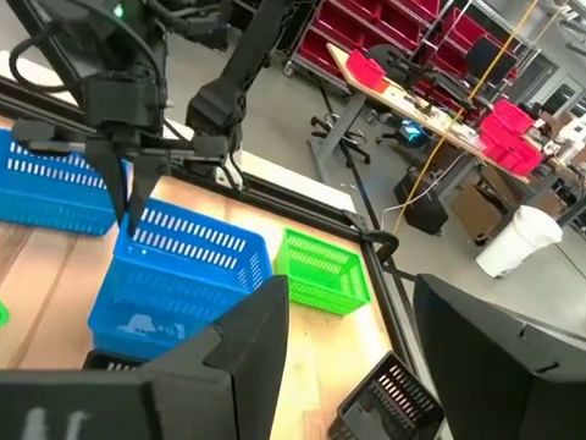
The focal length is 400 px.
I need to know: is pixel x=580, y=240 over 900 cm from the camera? No.
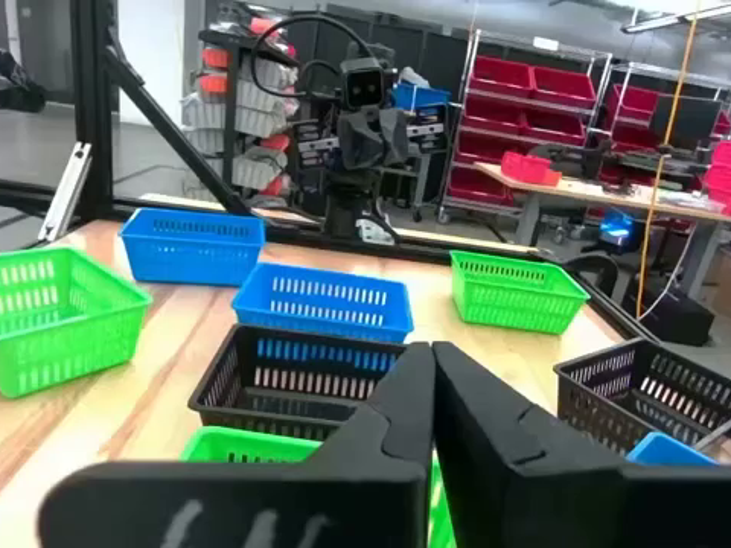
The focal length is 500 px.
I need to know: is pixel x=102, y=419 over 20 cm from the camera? Yes.
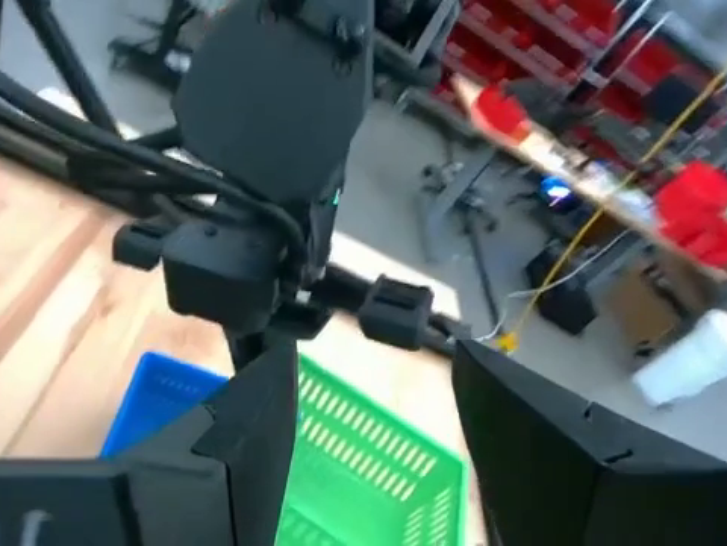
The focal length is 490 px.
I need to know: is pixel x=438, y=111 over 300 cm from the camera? Yes.
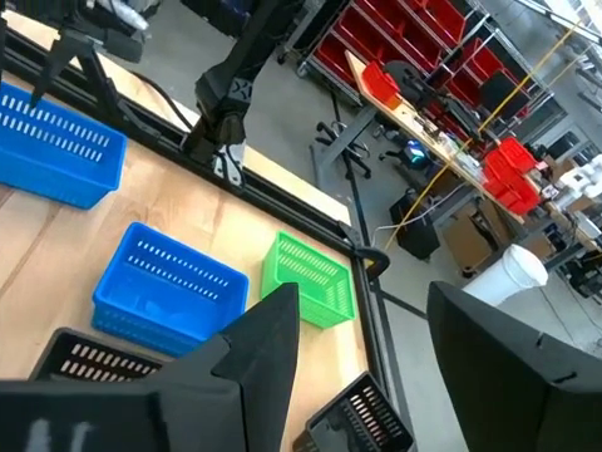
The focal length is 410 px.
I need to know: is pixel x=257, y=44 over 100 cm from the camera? No.
